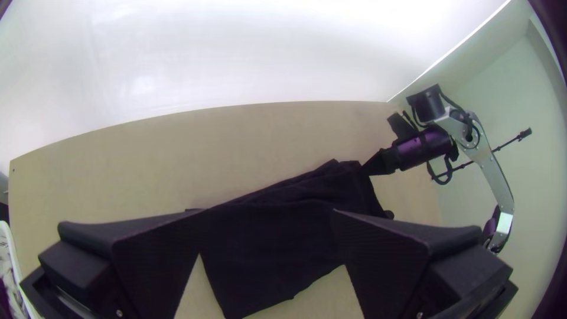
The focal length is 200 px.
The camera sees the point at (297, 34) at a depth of 390 mm.
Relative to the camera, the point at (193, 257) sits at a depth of 87 mm.
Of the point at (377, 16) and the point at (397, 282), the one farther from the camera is the point at (377, 16).
